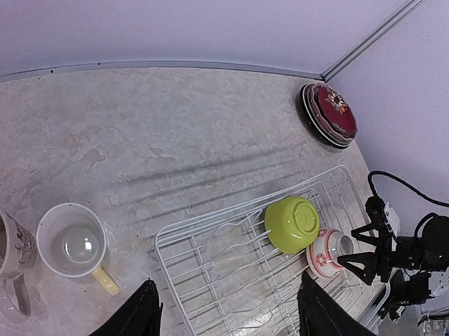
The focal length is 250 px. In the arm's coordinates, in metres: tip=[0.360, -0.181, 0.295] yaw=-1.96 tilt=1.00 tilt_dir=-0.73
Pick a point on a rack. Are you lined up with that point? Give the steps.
Rack: pixel (233, 283)
Going straight down, the gripper lands at: (139, 282)
Offset right in the picture: about 0.156 m
Offset up in the picture: about 0.002 m
Picture right, in the arm's axes = (cos(yaw), sin(yaw)) = (cos(-1.96), sin(-1.96)) = (-0.379, -0.925)
Picture up, in the arm's axes = (-sin(yaw), cos(yaw)) = (0.925, -0.379)
Move = offset right * picture right + offset up * picture up = 0.156 * (-0.379, -0.925) + 0.002 * (0.925, -0.379) = (-0.057, -0.145) m
Goal = tip + move = (0.360, -0.181) + (-0.057, -0.145) = (0.303, -0.326) m
Distance to move = sqrt((-0.057)^2 + (-0.145)^2) = 0.156 m
Lined up (within 0.02 m)? 0.156 >= 0.02, so no
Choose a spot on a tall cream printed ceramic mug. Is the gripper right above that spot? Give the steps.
Tall cream printed ceramic mug: pixel (71, 237)
Going straight down, the gripper lands at: (139, 282)
Offset right in the picture: about -0.106 m
Offset up in the picture: about 0.053 m
Picture right, in the arm's axes = (cos(yaw), sin(yaw)) = (cos(-1.96), sin(-1.96)) = (-0.379, -0.925)
Picture up, in the arm's axes = (-sin(yaw), cos(yaw)) = (0.925, -0.379)
Move = offset right * picture right + offset up * picture up = -0.106 * (-0.379, -0.925) + 0.053 * (0.925, -0.379) = (0.089, 0.078) m
Goal = tip + move = (0.360, -0.181) + (0.089, 0.078) = (0.449, -0.103) m
Distance to move = sqrt(0.089^2 + 0.078^2) = 0.118 m
Lined up (within 0.02 m)? 0.118 >= 0.02, so no
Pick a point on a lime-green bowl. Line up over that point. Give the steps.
Lime-green bowl: pixel (292, 220)
Going straight down, the gripper lands at: (139, 282)
Offset right in the picture: about 0.234 m
Offset up in the picture: about 0.104 m
Picture right, in the arm's axes = (cos(yaw), sin(yaw)) = (cos(-1.96), sin(-1.96)) = (-0.379, -0.925)
Picture up, in the arm's axes = (-sin(yaw), cos(yaw)) = (0.925, -0.379)
Move = offset right * picture right + offset up * picture up = 0.234 * (-0.379, -0.925) + 0.104 * (0.925, -0.379) = (0.008, -0.256) m
Goal = tip + move = (0.360, -0.181) + (0.008, -0.256) = (0.368, -0.437) m
Distance to move = sqrt(0.008^2 + (-0.256)^2) = 0.256 m
Lined up before moving (within 0.02 m)? 0.256 >= 0.02, so no
